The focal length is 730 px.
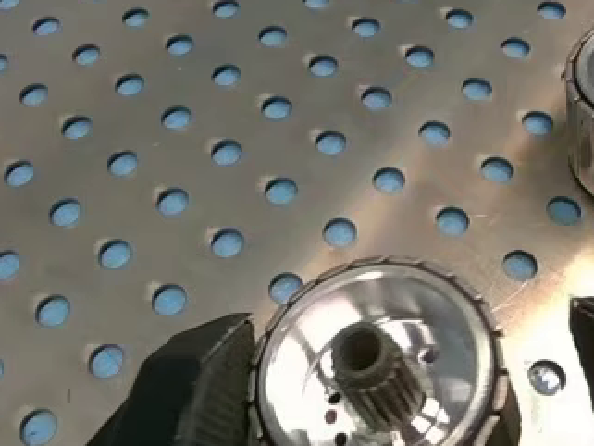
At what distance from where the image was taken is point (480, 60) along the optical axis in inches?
6.58

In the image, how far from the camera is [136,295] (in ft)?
0.476

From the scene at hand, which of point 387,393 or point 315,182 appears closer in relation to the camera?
point 387,393

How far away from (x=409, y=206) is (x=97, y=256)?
65 millimetres

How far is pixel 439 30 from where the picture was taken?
6.86 inches

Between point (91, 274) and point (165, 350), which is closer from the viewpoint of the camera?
point (165, 350)

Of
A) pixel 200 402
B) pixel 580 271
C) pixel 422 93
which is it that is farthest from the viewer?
pixel 422 93

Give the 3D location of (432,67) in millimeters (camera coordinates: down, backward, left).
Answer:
(-36, -168, -32)

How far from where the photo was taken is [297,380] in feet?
0.337

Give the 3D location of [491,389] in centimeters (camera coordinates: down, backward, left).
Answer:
(2.2, -9.4, -2.6)

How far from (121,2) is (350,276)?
122mm

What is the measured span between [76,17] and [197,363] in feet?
0.455

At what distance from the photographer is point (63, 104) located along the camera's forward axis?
0.586 ft

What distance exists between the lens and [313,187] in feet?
0.505

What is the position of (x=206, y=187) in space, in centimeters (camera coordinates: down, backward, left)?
(-0.7, -15.8, 1.9)

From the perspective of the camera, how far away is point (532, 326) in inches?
5.03

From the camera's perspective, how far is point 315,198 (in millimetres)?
152

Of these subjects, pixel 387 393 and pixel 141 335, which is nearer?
pixel 387 393

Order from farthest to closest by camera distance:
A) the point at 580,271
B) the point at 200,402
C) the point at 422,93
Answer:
the point at 422,93 > the point at 580,271 > the point at 200,402

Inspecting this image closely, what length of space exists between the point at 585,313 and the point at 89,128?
4.75 inches

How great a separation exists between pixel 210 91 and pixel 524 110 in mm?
73

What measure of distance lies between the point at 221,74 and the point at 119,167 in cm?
3.5

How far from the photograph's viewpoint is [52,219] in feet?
0.521
